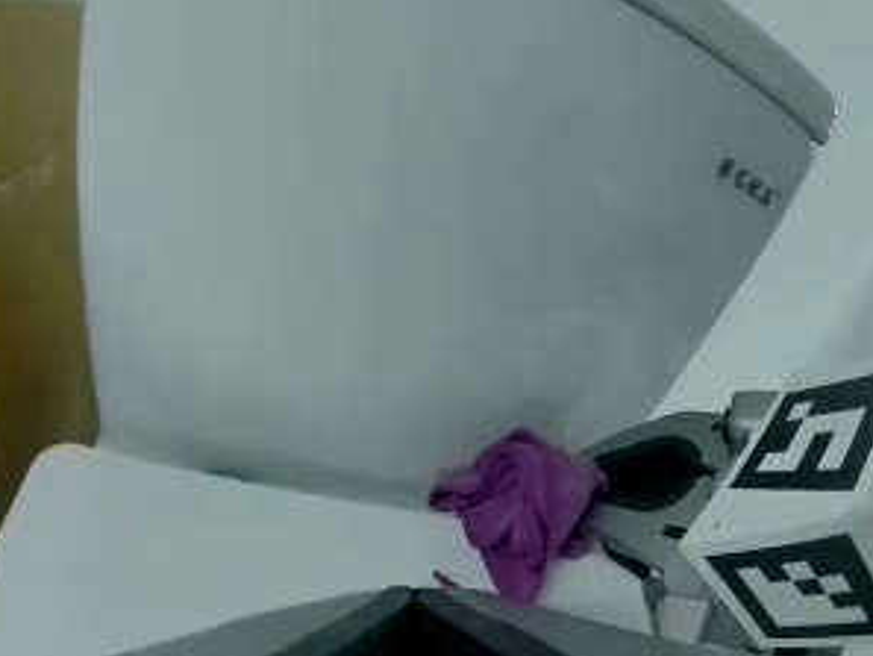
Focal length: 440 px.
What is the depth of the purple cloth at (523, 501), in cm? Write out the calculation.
Real span ≈ 7.1 cm
Opposite edges: (477, 548), (571, 454)
Span in the image = √((571 − 477)² + (548 − 454)²) = 133 px
Distance from the camera = focal length × real span ÷ span in the image = 440 × 7.1 ÷ 133 = 23.5 cm
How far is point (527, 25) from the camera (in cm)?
14.2
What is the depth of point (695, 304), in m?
0.22
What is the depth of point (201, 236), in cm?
18.8
